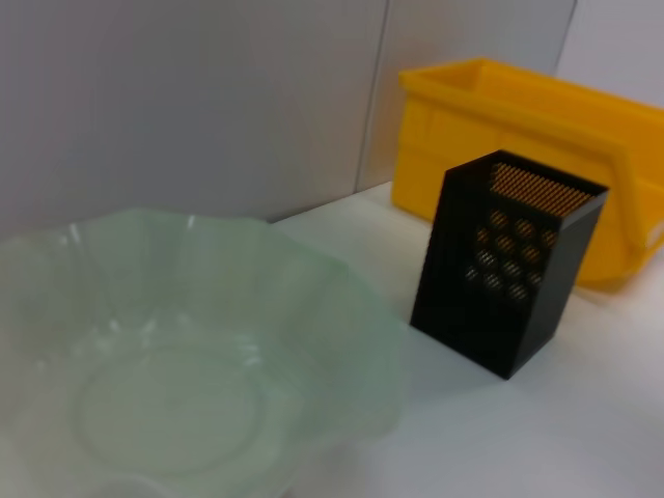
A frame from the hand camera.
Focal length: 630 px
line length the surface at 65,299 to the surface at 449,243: 21.8 centimetres
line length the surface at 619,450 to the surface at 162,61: 33.2 centimetres
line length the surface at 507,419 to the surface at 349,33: 31.1 centimetres
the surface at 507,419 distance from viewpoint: 34.7 centimetres
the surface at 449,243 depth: 37.3 centimetres
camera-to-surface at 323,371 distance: 34.2 centimetres
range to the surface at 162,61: 37.1 centimetres
